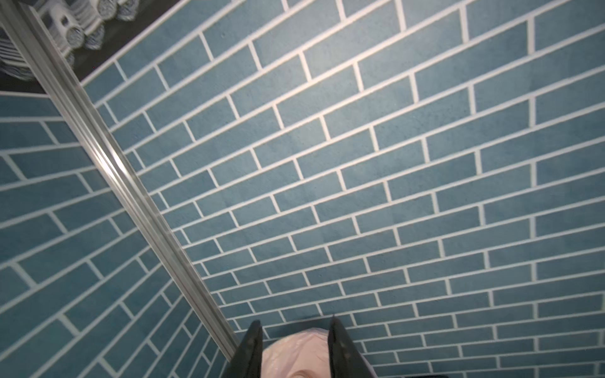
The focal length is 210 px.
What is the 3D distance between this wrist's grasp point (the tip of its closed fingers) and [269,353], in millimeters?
376

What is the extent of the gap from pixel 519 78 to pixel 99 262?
2.143 ft

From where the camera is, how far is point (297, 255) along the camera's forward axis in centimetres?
42.7

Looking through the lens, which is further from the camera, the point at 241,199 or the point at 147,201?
the point at 147,201

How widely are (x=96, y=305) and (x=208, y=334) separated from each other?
253 mm

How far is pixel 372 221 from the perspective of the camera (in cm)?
37.2

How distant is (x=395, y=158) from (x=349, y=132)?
81 mm

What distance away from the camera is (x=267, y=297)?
0.482 metres

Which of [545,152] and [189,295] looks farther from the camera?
[189,295]

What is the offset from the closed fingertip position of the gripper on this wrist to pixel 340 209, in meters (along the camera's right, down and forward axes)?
(0.082, -0.046, 0.280)

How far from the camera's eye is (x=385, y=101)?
0.982 feet

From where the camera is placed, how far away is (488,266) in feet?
1.194

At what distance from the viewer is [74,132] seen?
36.9 centimetres

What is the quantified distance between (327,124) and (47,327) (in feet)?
1.512

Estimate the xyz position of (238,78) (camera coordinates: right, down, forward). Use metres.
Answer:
(-0.086, -0.182, 0.322)

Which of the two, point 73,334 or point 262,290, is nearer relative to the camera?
point 73,334

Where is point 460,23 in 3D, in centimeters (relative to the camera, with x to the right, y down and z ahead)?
(19.9, -20.5, 25.4)

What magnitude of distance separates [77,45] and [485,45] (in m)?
0.590

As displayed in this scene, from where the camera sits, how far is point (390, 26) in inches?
10.50

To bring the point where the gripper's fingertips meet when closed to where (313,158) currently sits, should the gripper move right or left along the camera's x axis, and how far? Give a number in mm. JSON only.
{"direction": "right", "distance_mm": 32}

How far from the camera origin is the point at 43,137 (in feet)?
1.090

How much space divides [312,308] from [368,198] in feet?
0.868

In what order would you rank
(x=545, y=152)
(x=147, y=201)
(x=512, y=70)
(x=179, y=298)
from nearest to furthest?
(x=512, y=70) → (x=545, y=152) → (x=147, y=201) → (x=179, y=298)

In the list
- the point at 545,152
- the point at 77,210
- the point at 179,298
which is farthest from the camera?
the point at 179,298

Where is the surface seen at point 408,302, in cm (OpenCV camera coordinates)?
(22.7, 17.9, 42.2)

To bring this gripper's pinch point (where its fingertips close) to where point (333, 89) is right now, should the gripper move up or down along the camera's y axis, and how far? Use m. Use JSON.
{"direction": "up", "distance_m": 0.208}

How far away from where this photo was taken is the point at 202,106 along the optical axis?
1.142ft
